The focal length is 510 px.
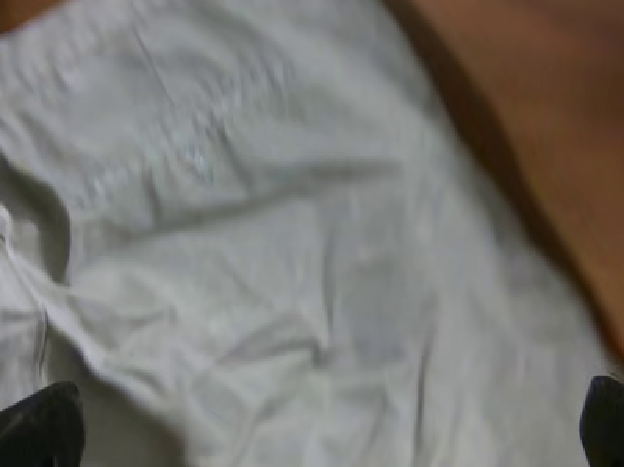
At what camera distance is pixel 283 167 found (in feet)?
0.887

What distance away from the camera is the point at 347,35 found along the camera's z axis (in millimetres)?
262

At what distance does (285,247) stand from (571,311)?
0.140 meters

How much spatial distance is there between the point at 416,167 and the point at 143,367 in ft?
0.614

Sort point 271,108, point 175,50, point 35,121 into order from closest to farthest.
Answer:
point 271,108 < point 175,50 < point 35,121

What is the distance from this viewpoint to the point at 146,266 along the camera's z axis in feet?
0.965

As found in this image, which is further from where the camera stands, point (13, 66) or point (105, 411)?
point (13, 66)

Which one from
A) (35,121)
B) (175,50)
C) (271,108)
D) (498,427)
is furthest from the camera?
(35,121)

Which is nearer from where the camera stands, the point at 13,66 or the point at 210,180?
the point at 210,180

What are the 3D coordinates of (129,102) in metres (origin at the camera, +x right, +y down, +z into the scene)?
(-0.108, -0.078, 0.305)

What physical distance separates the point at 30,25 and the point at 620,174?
35.5cm

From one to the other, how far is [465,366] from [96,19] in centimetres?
29.4

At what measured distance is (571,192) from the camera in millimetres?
224

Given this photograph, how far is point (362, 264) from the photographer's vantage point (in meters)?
0.254

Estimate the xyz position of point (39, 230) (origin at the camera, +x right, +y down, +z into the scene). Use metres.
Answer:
(-0.168, -0.002, 0.318)

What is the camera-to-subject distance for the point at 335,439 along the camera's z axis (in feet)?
0.831

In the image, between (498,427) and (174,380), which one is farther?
(174,380)

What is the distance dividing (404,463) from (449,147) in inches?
6.06

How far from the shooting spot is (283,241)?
0.880ft

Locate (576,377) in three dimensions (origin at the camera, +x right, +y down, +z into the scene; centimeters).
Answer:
(11.7, 6.4, 21.9)

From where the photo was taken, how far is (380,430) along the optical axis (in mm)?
246

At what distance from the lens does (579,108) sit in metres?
0.224

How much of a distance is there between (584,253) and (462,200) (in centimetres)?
5.8
